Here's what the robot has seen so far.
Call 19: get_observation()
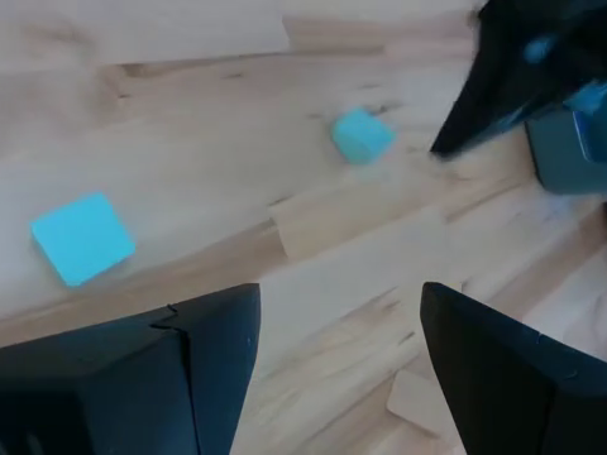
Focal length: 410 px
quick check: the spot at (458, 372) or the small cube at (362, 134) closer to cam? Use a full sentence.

Of the spot at (458, 372) and the small cube at (362, 134), the lower depth value goes to the spot at (458, 372).

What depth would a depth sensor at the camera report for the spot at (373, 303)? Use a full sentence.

Seen from the camera, the spot at (373, 303) lies at a depth of 27.6 cm.

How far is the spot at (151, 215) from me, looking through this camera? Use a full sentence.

In camera coordinates, the spot at (151, 215) has a depth of 20.5 cm.

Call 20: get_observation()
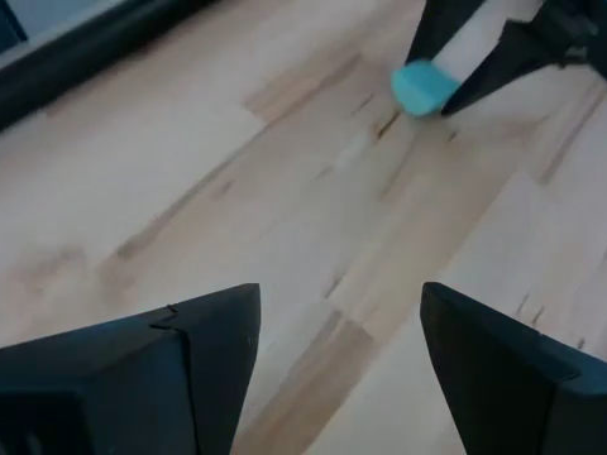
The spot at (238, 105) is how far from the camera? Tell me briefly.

The depth of the spot at (238, 105) is 24.6 cm.

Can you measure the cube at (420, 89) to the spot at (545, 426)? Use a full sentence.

Measured point to point, the cube at (420, 89) and the spot at (545, 426) are 22.1 cm apart.

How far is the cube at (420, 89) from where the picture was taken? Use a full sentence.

From where the picture was taken, the cube at (420, 89) is about 24.7 cm away.

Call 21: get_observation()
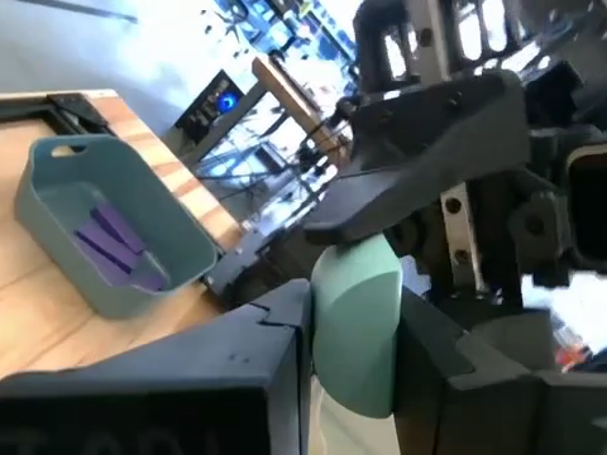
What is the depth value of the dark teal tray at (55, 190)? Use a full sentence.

Measured from the camera, the dark teal tray at (55, 190) is 46.5 cm away.

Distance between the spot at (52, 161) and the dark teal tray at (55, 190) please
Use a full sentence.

A straight line from the spot at (52, 161) to the dark teal tray at (55, 190) would be 4.4 cm long.

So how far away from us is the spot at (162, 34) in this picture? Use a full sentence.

The image puts the spot at (162, 34) at a depth of 338.5 cm.

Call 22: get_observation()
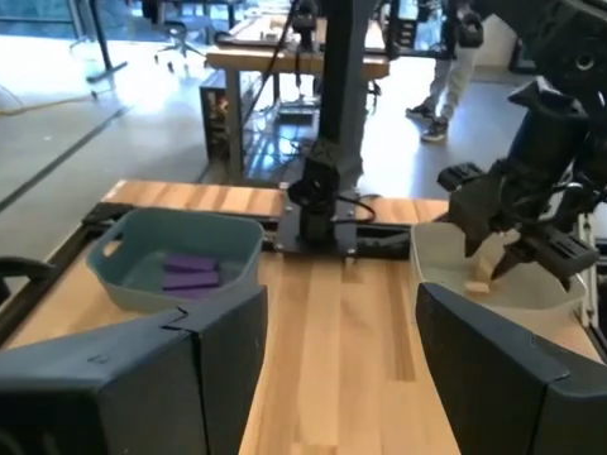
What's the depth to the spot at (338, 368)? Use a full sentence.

The spot at (338, 368) has a depth from the camera of 46.8 cm.

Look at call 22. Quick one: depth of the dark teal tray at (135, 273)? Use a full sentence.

The dark teal tray at (135, 273) has a depth from the camera of 57.6 cm.

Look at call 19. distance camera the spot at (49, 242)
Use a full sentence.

Along the camera's viewing axis, the spot at (49, 242) is 15.4 cm out.

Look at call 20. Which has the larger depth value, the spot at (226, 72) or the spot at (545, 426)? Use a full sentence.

Between the spot at (226, 72) and the spot at (545, 426), the more distant from the lens is the spot at (226, 72).

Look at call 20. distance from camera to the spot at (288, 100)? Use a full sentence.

The spot at (288, 100) lies at roughly 25.3 cm from the camera.

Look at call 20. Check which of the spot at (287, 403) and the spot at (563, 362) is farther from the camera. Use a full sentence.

In terms of distance to the camera, between the spot at (287, 403) and the spot at (563, 362) the larger belongs to the spot at (287, 403).

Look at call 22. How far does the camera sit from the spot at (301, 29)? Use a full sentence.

The distance from the camera to the spot at (301, 29) is 164.6 cm.

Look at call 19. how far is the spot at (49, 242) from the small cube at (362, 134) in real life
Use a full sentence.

The 3D distance between the small cube at (362, 134) and the spot at (49, 242) comes to 20.7 cm.

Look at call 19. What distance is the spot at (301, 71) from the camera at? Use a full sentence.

As far as I can tell, the spot at (301, 71) is 27.1 cm from the camera.

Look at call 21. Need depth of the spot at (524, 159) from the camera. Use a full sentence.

The range from the camera to the spot at (524, 159) is 12.6 cm.

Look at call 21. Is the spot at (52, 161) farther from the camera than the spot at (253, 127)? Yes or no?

no

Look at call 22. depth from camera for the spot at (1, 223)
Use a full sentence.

From where the picture was taken, the spot at (1, 223) is about 210.4 cm away.

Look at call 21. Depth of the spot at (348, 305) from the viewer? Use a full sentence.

The image puts the spot at (348, 305) at a depth of 8.1 cm.

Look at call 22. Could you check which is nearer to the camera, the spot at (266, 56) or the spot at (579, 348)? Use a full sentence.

Comparing how far the spot at (266, 56) and the spot at (579, 348) are from the camera, the nearer is the spot at (579, 348).

